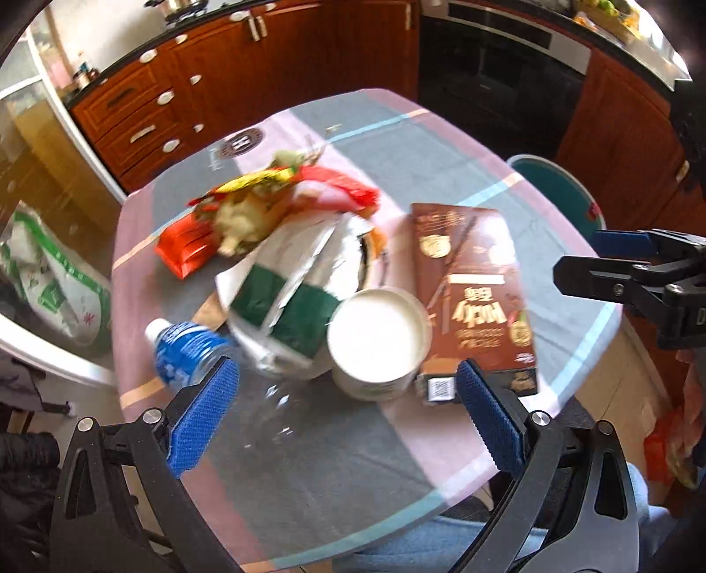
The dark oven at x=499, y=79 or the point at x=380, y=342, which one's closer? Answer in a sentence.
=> Out of the point at x=380, y=342 and the dark oven at x=499, y=79, closest to the camera is the point at x=380, y=342.
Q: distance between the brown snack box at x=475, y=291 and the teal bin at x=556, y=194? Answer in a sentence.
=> The distance from the brown snack box at x=475, y=291 to the teal bin at x=556, y=194 is 43.5 cm.
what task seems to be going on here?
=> probably picking up or tidying items on a table
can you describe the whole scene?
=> a table covered in a grey and pink plaid cloth sits in a kitchen with reddish-brown wooden cabinets and a dark oven. on it are a blue-labelled bottle, some colourful wrappers, a silver and green package, a round container with a white top and a brown pocky box. black gripper jaws with blue pads reach in from the bottom, and someone's jeans are partly visible below the table edge.
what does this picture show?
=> a gripper's view of a kitchen table with a plaid cloth, holding snack packages, a bottle, a white-topped round container and a brown box.
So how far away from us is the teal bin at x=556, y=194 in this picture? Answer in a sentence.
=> From the viewpoint of this photo, the teal bin at x=556, y=194 is 41.9 cm away.
